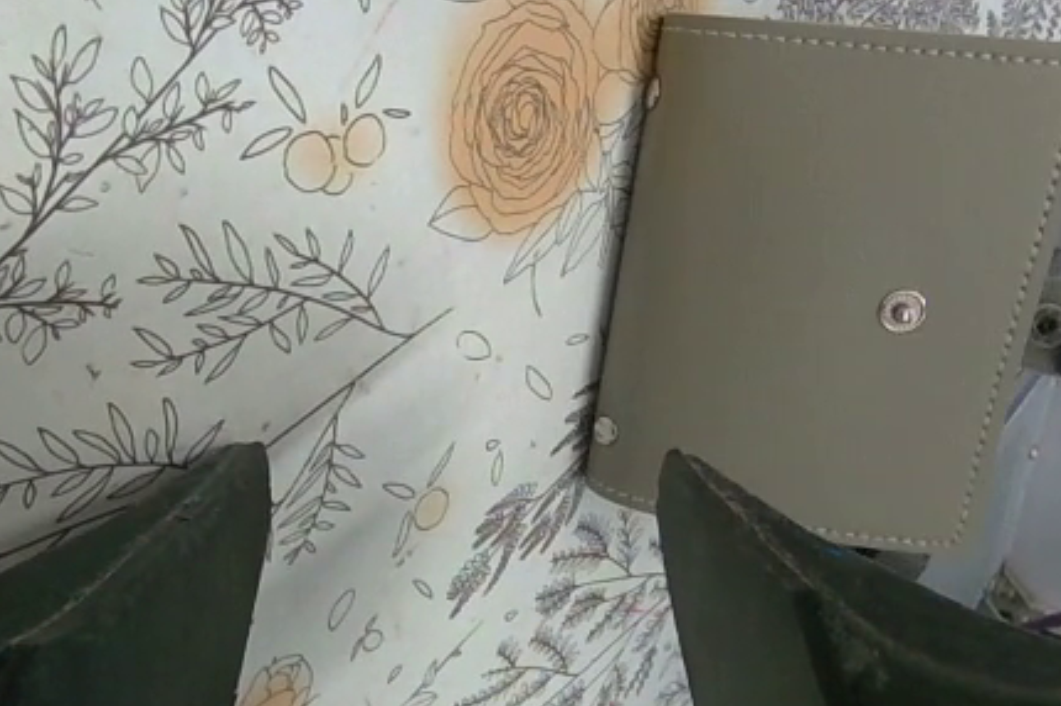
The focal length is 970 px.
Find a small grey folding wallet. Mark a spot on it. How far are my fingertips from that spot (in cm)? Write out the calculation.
Where the fingertips would meet: at (460, 472), depth: about 14.9 cm
Small grey folding wallet: at (850, 191), depth: about 18.2 cm
Forward = object depth - fingertip depth = 18.2 - 14.9 = 3.3 cm
Right of the fingertips: about 7.3 cm
Down from the fingertips: about -4.9 cm
Distance = sqrt(forward^2 + right^2 + down^2) = sqrt(3.3^2 + 7.3^2 + (-4.9)^2) = 9.4 cm
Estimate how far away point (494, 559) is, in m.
0.213
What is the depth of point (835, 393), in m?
0.195
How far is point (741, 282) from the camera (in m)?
0.195
